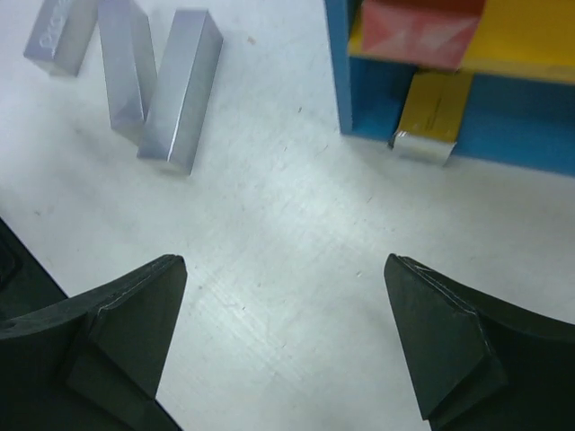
**I want to know how far the point at (504, 153) is from the camera.**
~0.309 meters

**depth from camera for the point at (390, 318)**
~0.309 meters

**If I'm looking through this camera, how far away is the point at (478, 412)?**
~0.081 meters

**The point at (504, 153) and the point at (276, 103): distance?**
~0.222 meters

**How much distance separates the camera from the point at (146, 148)?**
~0.344 meters

**How much distance separates the camera from the point at (305, 197)?**
~0.347 meters

**Tell me how far into the scene the point at (127, 268) sits, measured from the camera.**
~0.370 meters

